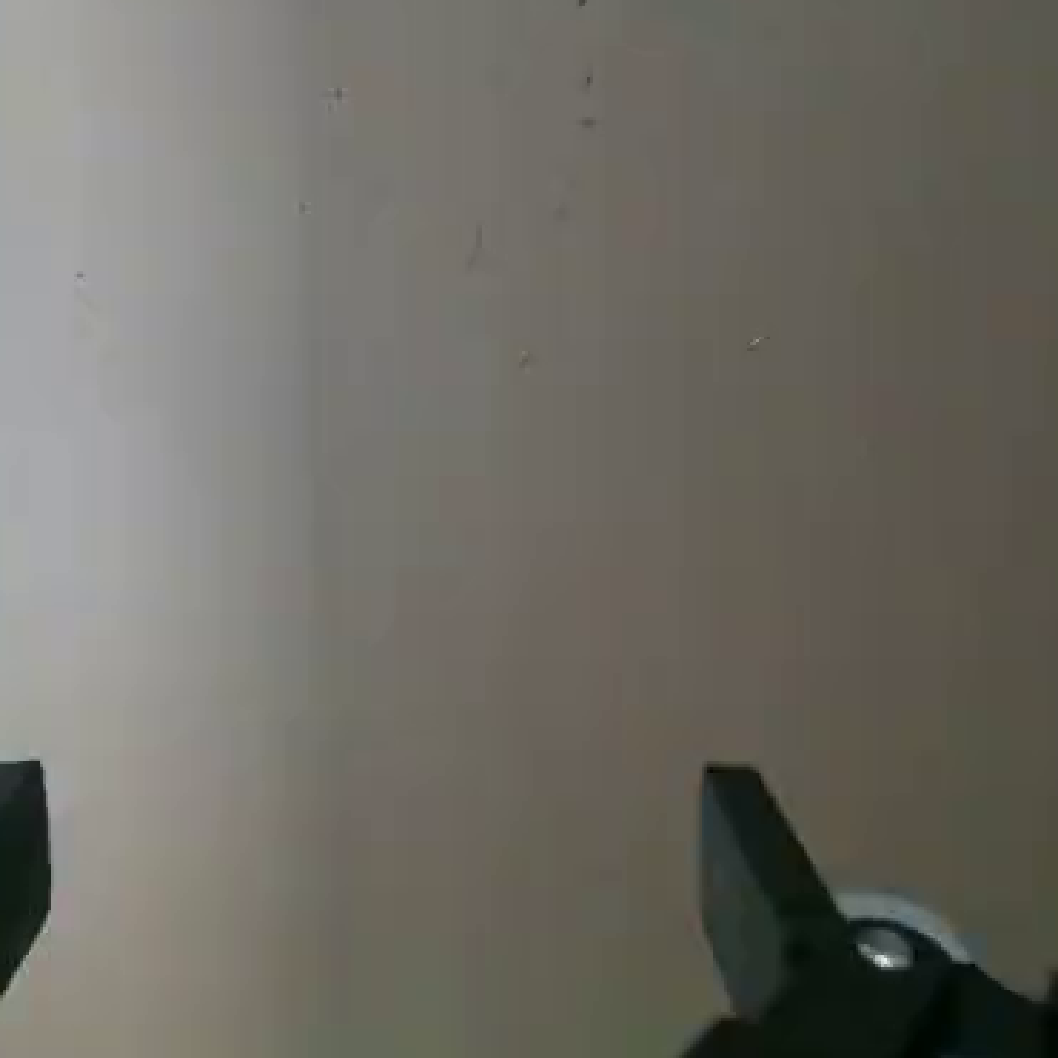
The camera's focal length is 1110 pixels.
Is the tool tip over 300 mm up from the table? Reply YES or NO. YES
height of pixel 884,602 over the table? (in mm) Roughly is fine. 0
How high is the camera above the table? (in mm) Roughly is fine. 538
